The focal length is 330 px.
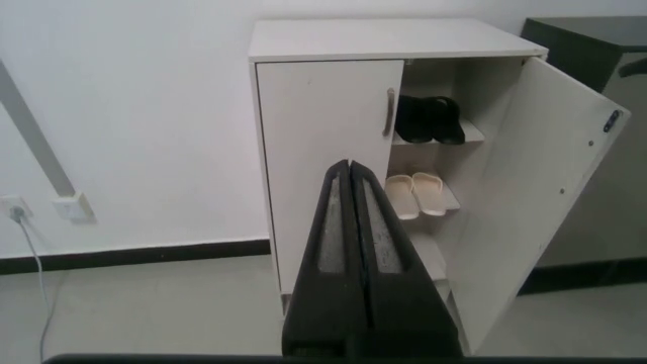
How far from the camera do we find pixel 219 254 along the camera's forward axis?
3.848 feet

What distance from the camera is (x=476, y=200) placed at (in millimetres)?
827

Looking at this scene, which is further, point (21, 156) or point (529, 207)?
point (21, 156)

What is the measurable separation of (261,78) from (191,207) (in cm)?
65.1

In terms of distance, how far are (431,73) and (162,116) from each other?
0.725m

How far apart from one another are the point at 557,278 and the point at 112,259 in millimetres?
1507

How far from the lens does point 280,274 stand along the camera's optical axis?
0.853 meters

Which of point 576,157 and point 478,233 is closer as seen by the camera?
point 576,157

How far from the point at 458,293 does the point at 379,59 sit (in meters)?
0.722

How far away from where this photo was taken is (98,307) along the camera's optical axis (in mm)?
1054

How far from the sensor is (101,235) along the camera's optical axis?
1.079 m

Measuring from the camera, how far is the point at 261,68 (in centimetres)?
53.4

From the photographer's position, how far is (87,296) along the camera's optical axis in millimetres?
1082

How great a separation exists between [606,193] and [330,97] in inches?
31.51

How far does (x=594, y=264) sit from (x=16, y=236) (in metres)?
1.875

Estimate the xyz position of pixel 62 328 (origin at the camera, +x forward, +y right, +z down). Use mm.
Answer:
(1007, -794, 437)

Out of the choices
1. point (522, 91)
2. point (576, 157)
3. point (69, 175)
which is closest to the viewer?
point (576, 157)

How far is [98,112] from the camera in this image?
84.5cm

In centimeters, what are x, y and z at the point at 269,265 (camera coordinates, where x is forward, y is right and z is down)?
(117.0, -18.7, 28.3)

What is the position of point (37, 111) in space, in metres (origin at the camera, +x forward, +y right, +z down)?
(0.828, -0.712, -0.183)

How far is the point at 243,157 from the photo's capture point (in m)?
0.968

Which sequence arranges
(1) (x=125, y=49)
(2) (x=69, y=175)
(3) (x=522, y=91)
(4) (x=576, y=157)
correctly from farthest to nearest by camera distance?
(2) (x=69, y=175), (1) (x=125, y=49), (3) (x=522, y=91), (4) (x=576, y=157)

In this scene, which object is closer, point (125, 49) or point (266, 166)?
point (266, 166)
